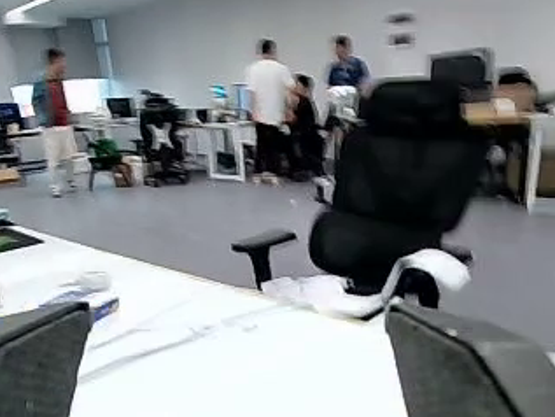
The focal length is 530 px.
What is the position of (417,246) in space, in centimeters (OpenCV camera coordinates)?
(38.5, 10.9, 150.2)

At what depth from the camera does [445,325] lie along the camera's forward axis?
0.080 m

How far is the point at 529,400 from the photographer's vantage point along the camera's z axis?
0.062 meters

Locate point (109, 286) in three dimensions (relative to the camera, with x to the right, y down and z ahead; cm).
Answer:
(-27.7, 12.8, 84.1)

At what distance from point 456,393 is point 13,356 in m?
0.060

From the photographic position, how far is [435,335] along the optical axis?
0.257 ft

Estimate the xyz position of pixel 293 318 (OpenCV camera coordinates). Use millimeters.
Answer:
(23, 157, 748)

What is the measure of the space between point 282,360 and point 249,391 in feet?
0.271

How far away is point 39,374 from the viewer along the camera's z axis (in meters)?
0.073

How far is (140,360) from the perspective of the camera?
634 millimetres

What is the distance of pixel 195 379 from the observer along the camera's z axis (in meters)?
0.586

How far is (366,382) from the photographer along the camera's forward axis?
578 millimetres

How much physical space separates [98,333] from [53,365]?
0.676 meters

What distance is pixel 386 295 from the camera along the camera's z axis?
134.9 centimetres

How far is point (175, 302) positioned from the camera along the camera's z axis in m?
0.814

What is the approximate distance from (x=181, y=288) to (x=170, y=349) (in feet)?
0.728
